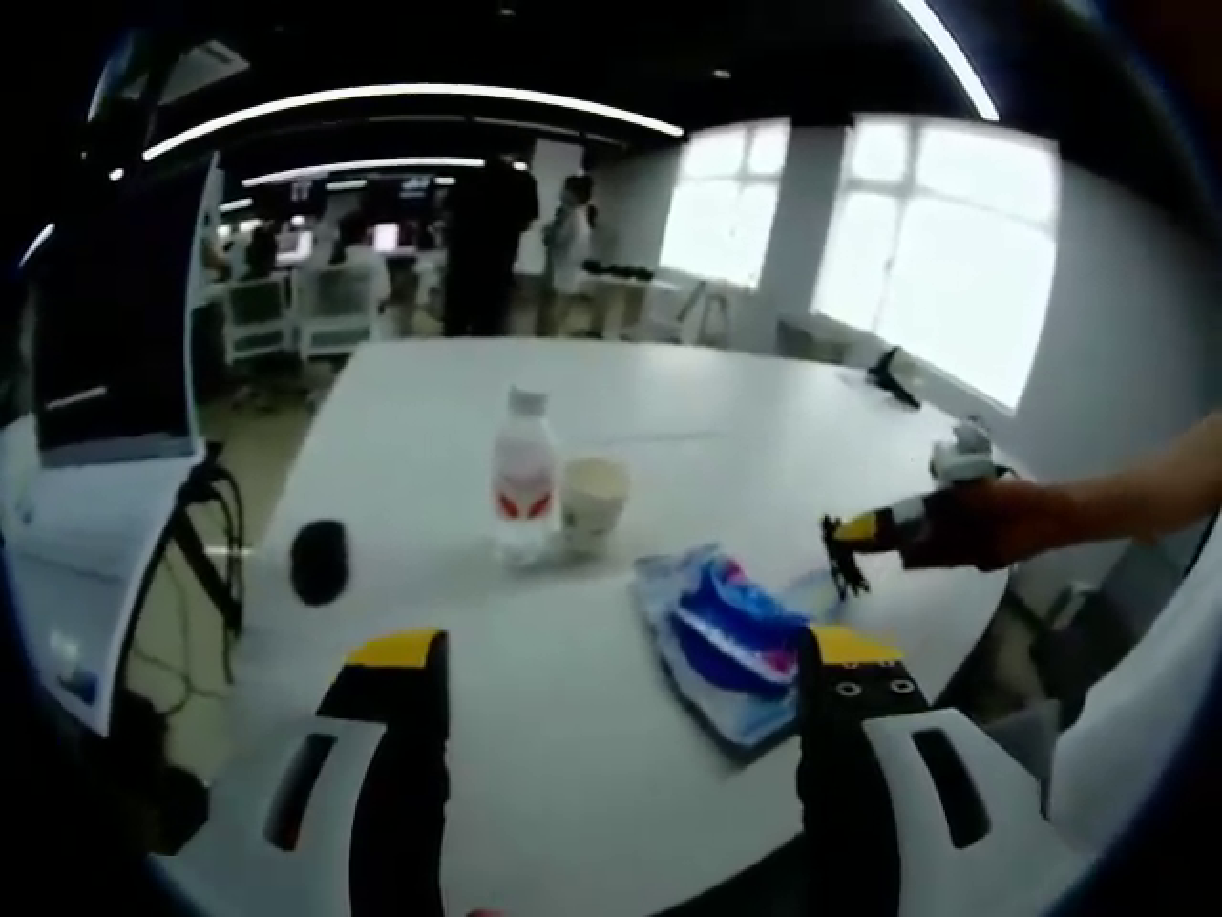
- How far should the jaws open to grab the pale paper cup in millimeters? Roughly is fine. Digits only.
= 58
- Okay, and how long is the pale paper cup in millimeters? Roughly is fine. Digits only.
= 95
